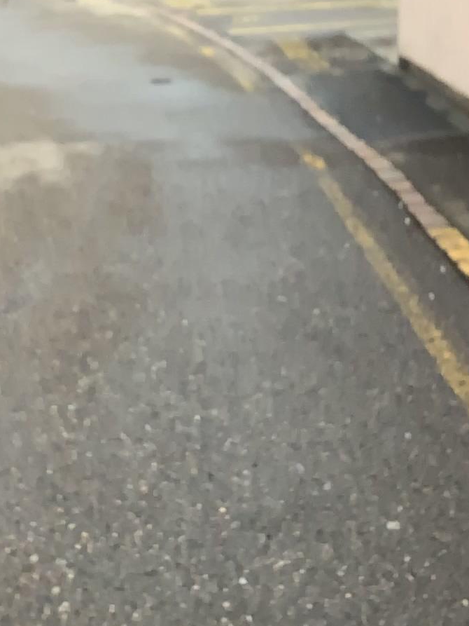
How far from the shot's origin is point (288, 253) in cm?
428

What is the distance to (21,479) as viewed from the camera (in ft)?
8.95

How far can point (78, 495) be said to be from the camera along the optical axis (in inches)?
105

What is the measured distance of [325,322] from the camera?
368cm

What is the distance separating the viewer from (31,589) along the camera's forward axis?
231 centimetres

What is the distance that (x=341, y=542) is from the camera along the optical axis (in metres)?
2.50

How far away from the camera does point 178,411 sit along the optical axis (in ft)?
10.1
